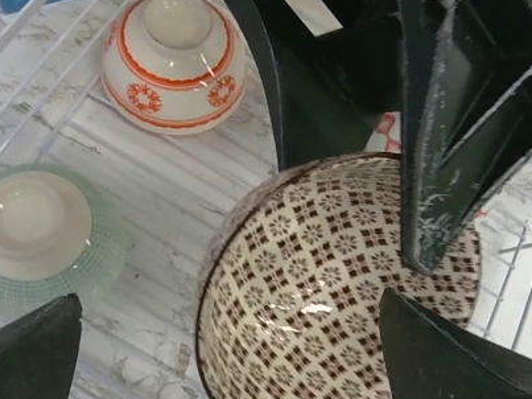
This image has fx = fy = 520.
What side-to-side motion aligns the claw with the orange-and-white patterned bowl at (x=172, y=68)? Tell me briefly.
From here, 1.6 in to the left.

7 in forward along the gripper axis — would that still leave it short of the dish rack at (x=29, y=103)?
Yes

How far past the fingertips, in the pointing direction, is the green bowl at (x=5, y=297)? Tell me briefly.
3.5 in more.

